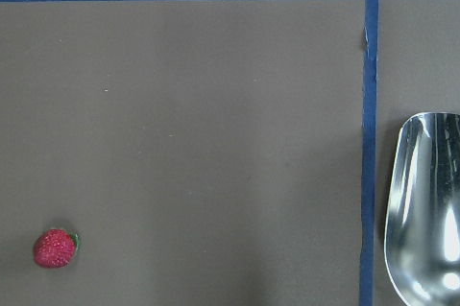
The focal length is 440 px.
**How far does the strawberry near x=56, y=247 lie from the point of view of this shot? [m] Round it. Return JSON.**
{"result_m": 0.35}

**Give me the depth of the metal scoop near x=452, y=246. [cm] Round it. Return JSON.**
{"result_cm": 32}

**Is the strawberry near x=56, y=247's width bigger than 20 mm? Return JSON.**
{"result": true}

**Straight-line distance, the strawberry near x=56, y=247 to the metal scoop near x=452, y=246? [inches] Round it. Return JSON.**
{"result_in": 12}

